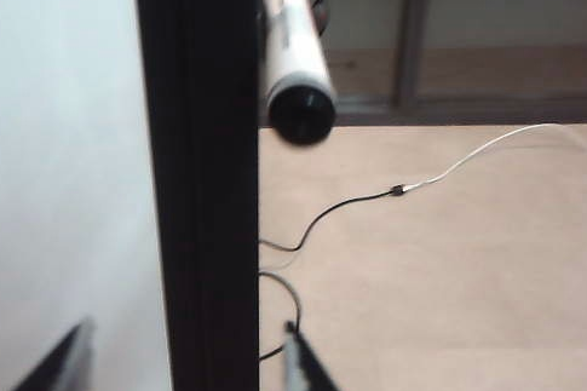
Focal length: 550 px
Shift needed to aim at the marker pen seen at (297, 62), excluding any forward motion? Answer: 2.1 centimeters to the right, 2.4 centimeters up
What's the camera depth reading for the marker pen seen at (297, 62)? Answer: 13.0 centimeters
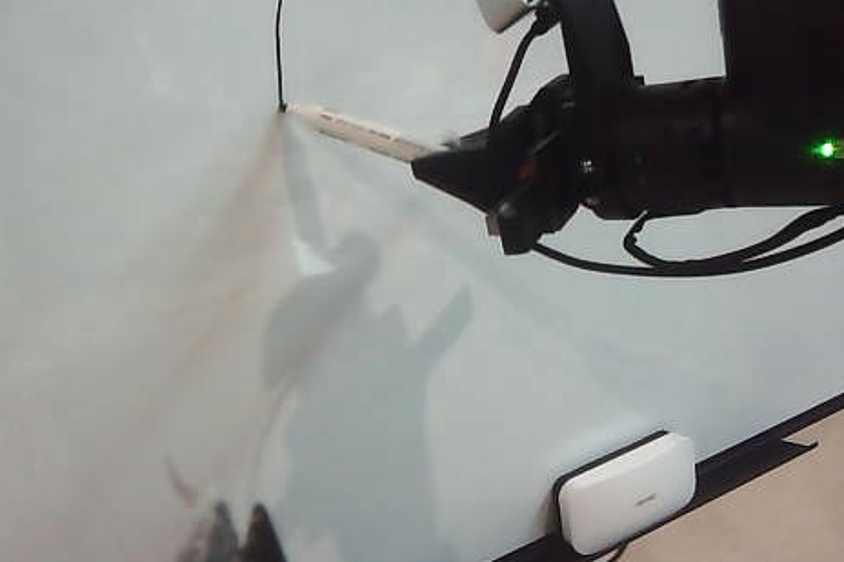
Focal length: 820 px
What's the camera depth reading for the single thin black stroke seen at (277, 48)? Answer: 49.4 centimeters
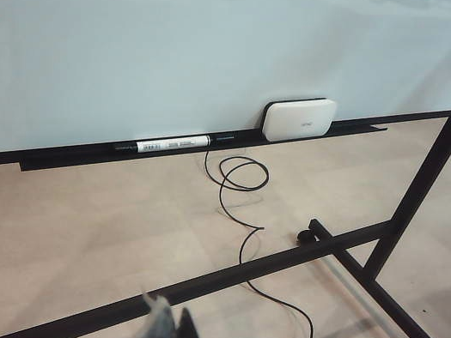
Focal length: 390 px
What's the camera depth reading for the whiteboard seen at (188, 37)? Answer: 47.2 centimeters
